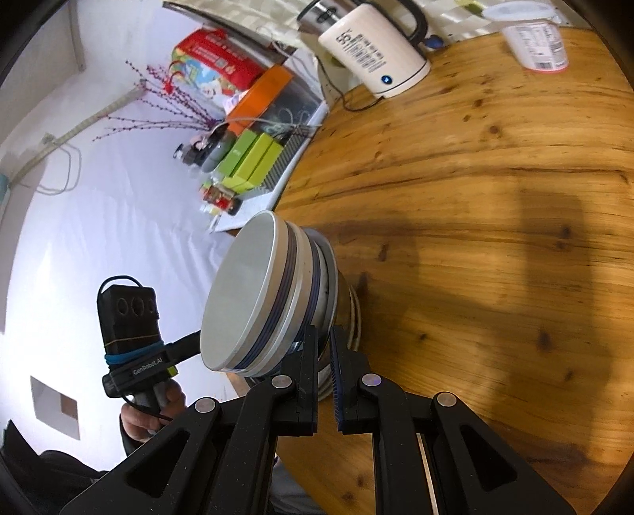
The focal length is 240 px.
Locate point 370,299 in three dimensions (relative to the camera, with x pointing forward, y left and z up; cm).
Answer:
(22.5, -5.1, -2.9)

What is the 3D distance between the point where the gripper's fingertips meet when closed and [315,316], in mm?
11

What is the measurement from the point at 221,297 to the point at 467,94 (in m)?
0.381

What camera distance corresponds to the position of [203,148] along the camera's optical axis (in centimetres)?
61.8

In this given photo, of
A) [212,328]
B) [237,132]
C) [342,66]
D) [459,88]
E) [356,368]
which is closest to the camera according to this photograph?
[356,368]

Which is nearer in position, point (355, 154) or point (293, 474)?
point (293, 474)

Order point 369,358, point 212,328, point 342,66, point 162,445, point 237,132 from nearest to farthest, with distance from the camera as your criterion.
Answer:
point 162,445, point 212,328, point 369,358, point 342,66, point 237,132

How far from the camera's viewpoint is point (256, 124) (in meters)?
0.622

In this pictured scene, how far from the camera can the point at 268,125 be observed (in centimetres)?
63.5

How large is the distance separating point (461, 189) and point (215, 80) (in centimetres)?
76.4

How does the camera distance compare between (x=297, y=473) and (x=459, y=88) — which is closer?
(x=297, y=473)

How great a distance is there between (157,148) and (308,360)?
1.338 meters

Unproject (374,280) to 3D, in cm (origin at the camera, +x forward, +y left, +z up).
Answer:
(23.2, -5.6, -1.1)

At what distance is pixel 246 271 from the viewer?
18.5 cm

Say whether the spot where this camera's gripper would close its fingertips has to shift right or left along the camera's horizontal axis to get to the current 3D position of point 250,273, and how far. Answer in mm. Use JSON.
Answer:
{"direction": "left", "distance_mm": 52}

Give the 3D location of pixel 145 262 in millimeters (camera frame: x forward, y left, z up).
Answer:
(1008, 860, 36)

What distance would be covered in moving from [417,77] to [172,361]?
0.533 metres

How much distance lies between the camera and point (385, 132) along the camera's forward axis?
1.054ft

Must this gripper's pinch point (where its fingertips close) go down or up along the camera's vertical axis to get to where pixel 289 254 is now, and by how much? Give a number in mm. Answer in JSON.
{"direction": "up", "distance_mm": 44}

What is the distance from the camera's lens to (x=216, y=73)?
51.7 cm

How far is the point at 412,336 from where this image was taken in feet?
0.577

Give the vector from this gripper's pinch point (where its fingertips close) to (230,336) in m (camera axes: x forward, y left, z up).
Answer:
(0.032, 0.063, -0.011)

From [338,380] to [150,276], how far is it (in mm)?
1278

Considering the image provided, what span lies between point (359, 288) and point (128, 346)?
248mm

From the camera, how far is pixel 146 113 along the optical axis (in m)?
0.751

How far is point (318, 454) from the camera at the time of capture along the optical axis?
0.185 metres
